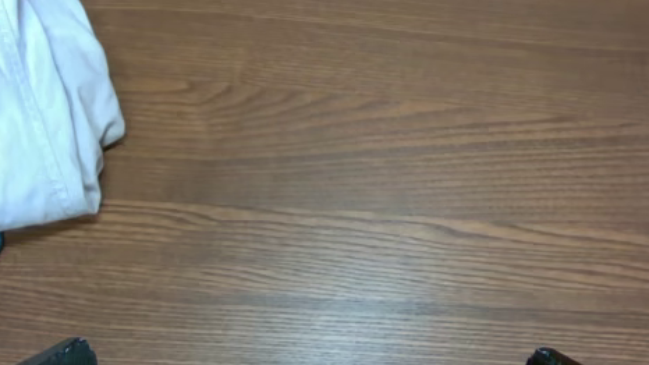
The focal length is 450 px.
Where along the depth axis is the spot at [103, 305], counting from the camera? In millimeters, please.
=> The camera is 311mm from the spot at [103, 305].
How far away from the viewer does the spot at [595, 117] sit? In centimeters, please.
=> Looks like 46.0cm.
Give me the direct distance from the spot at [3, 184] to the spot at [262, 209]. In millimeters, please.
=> roughly 178mm
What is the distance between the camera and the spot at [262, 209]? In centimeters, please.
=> Looks like 36.3cm.
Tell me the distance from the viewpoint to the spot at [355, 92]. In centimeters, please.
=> Its depth is about 43.3cm.
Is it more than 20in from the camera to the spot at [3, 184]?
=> No.
